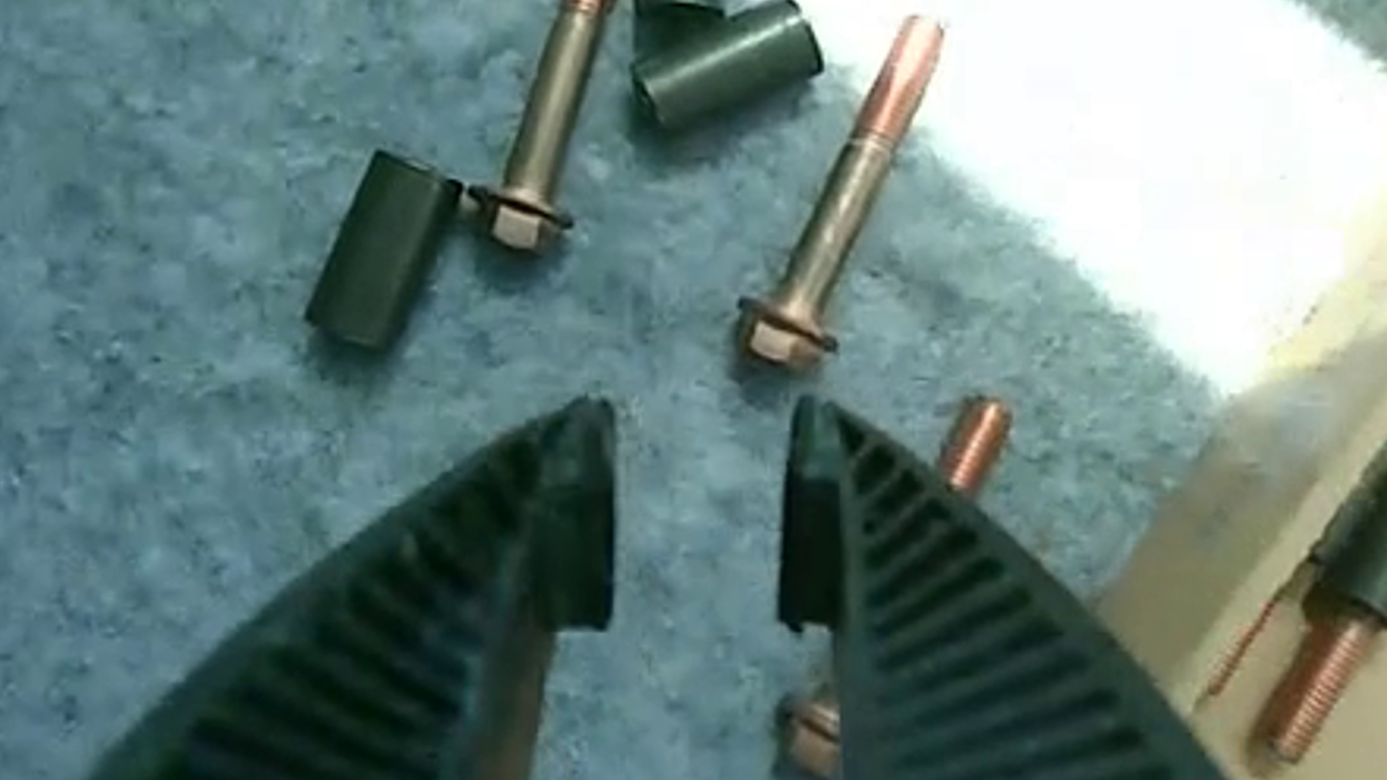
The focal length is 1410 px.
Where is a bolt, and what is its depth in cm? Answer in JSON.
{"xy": [847, 190], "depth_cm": 26.9}
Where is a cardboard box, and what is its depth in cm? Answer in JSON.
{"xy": [1319, 338], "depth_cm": 26.9}
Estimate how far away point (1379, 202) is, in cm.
28.6
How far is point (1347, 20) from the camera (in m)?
0.291
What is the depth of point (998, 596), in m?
0.100
